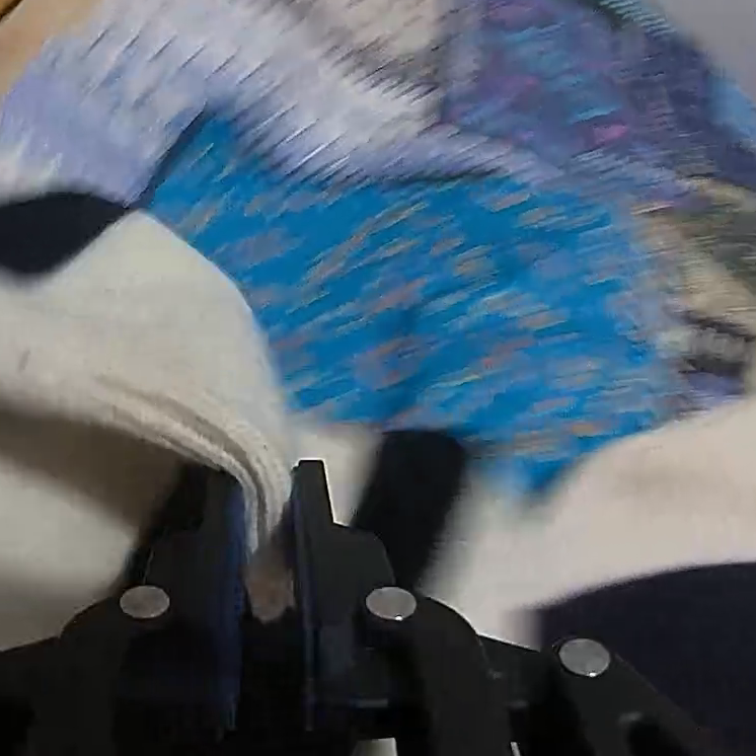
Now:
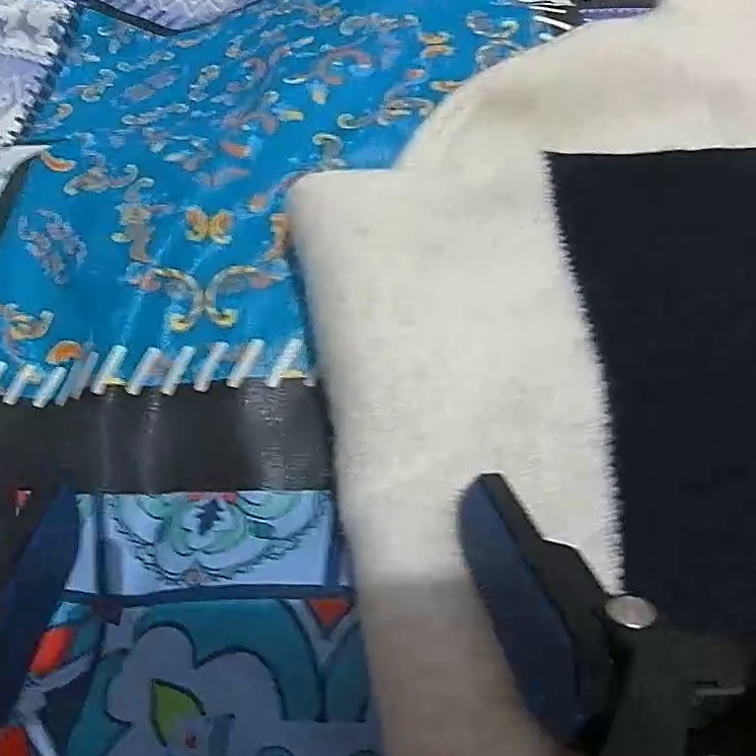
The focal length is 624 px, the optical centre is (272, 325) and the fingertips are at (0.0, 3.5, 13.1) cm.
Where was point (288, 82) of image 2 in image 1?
[435, 355]
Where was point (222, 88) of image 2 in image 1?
[348, 298]
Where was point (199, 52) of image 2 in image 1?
[314, 221]
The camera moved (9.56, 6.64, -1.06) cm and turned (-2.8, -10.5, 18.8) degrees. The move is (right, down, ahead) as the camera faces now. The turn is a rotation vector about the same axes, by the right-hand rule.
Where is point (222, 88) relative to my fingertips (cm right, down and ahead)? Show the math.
In image 1: (348, 298)
Lens distortion: small
Corrected for the turn = (348, 298) rotated by (2.8, 10.5, -18.8) degrees = (448, 223)
Shift in x = 448 − 222 = 226 px
Pixels from centre = 448 − 272 = 176 px
Depth = (focal length × move right − pixels from centre × move ahead) / shift = (624 × 9.56 − 176 × (-1.06)) / 226 = (5965.44 − (-186.56)) / 226 = 6152 / 226 = 27.2 cm
Right of the camera ≈ -2.3 cm
Down from the camera ≈ -10.9 cm
Offset = (right, down, depth) − fingertips = (-2.3, -10.9, 27.2) − (0.0, 3.5, 13.1) = (-2.3, -14.4, 14.1) cm
Between the fingers? no
